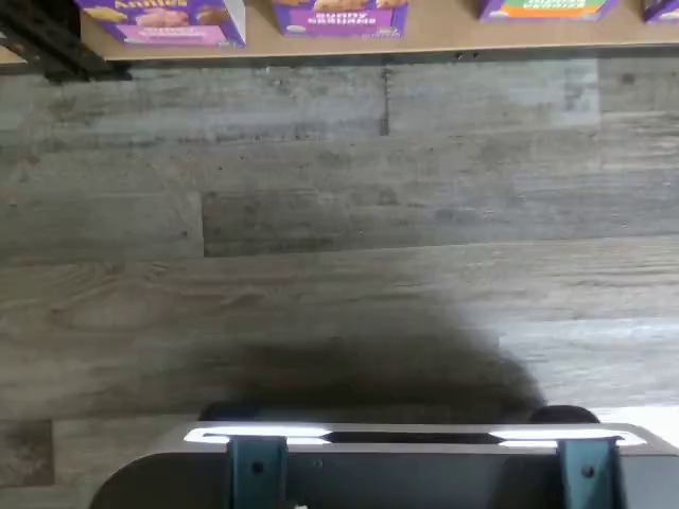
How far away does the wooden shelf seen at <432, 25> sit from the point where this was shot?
Roughly 73.6 cm.
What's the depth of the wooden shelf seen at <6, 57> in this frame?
Approximately 74.8 cm.
